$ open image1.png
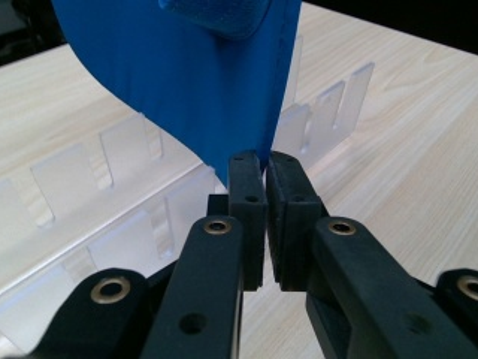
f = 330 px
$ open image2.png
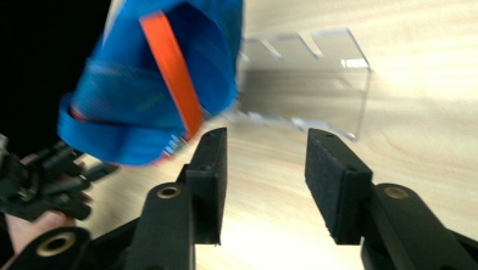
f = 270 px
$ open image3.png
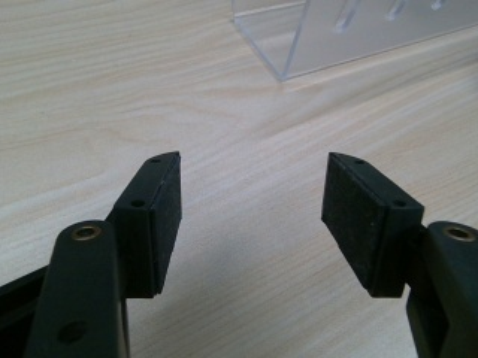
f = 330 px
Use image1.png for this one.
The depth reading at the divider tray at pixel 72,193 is 187 mm.
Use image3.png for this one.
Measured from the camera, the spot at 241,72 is 191 mm away.
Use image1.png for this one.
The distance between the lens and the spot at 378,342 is 49 mm.
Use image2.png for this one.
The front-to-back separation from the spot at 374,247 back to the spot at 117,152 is 124 mm.
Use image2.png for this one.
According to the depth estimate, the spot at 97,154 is 187 mm from the camera.
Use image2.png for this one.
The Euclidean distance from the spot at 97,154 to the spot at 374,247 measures 181 mm.
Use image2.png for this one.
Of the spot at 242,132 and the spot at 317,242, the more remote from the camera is the spot at 242,132.
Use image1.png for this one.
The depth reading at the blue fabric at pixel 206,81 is 158 mm.
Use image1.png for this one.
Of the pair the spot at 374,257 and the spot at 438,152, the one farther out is the spot at 438,152.
